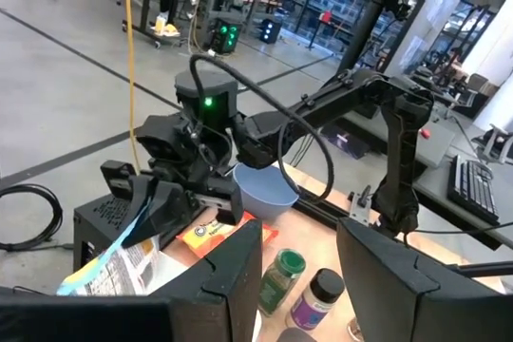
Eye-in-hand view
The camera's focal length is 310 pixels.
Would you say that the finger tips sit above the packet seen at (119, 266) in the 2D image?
Yes.
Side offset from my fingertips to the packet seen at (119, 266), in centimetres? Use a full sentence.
The lateral offset of the packet seen at (119, 266) from the gripper fingertips is 15.8 centimetres left.
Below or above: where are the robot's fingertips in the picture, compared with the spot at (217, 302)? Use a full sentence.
In the picture, the robot's fingertips are above the spot at (217, 302).
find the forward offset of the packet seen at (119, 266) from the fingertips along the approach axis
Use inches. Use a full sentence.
The gripper's remaining advance to be level with the packet seen at (119, 266) is 6.1 inches.
